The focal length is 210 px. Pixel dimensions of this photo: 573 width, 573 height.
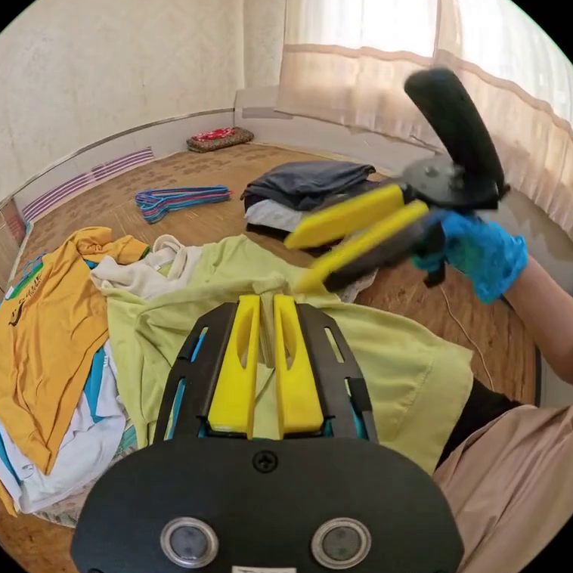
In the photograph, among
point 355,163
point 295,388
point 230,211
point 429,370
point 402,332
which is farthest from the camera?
point 230,211

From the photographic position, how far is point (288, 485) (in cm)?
3.8

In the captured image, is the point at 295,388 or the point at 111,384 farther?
the point at 111,384

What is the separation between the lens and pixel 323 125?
60.63 inches

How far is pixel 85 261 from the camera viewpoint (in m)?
0.479

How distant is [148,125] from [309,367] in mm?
2540

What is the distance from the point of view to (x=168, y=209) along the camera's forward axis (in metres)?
0.813

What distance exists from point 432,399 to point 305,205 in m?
0.497

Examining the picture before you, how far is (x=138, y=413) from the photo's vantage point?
254 mm

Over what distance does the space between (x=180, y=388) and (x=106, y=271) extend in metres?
0.551

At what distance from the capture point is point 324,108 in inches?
56.64

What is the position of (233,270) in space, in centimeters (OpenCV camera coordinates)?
(-13.2, -4.1, 51.7)

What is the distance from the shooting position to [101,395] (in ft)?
0.871

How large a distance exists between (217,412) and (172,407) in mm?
17

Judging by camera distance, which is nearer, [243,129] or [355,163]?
[355,163]

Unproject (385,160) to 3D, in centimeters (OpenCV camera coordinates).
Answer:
(79.8, -100.4, 143.2)

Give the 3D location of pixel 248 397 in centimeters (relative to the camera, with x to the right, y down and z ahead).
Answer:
(-1.3, 3.8, 6.7)

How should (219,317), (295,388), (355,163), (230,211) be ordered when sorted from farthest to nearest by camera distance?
(230,211) > (355,163) > (219,317) > (295,388)

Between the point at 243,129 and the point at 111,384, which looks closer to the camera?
the point at 111,384

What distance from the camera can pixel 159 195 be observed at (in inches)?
32.70

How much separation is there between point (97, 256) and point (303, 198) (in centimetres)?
66.6

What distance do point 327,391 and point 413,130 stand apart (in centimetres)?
184.3

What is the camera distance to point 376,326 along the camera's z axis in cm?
37.3
